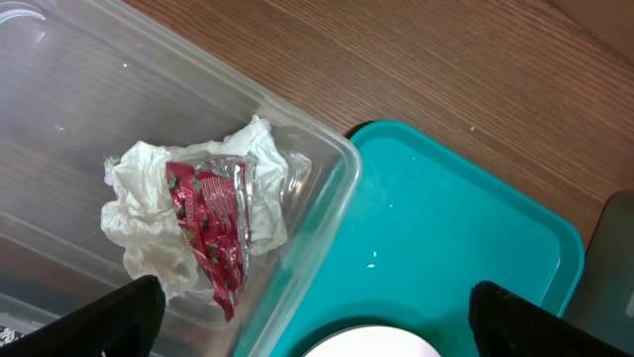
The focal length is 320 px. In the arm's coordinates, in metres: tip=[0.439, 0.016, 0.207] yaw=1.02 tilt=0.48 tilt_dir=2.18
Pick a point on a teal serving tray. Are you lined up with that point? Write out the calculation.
Teal serving tray: pixel (443, 231)
Spot straight below the gripper: (273, 214)
Offset right in the image ~ 0.179 m
Offset up in the image ~ -0.025 m
Image right, in the arm's axes = (cos(yaw), sin(yaw)) = (cos(1.02), sin(1.02)) = (0.523, 0.852)
Image up, in the arm's axes = (-sin(yaw), cos(yaw)) = (-0.852, 0.523)
Move = offset right * image right + offset up * image up = 0.179 * (0.523, 0.852) + (-0.025) * (-0.852, 0.523) = (0.115, 0.139) m
Target = tip + move = (0.439, 0.016) + (0.115, 0.139) = (0.554, 0.155) m
Distance to move = sqrt(0.115**2 + 0.139**2) = 0.180 m
Lined up (within 0.02 m)? 0.180 >= 0.02, so no
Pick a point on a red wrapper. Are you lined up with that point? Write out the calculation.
Red wrapper: pixel (210, 184)
Spot straight below the gripper: (273, 214)
Offset right in the image ~ -0.047 m
Offset up in the image ~ 0.025 m
Image right, in the arm's axes = (cos(yaw), sin(yaw)) = (cos(1.02), sin(1.02)) = (0.523, 0.852)
Image up, in the arm's axes = (-sin(yaw), cos(yaw)) = (-0.852, 0.523)
Move = offset right * image right + offset up * image up = -0.047 * (0.523, 0.852) + 0.025 * (-0.852, 0.523) = (-0.046, -0.027) m
Target = tip + move = (0.439, 0.016) + (-0.046, -0.027) = (0.393, -0.011) m
Distance to move = sqrt((-0.046)**2 + (-0.027)**2) = 0.053 m
Lined up (within 0.02 m)? 0.053 >= 0.02, so no
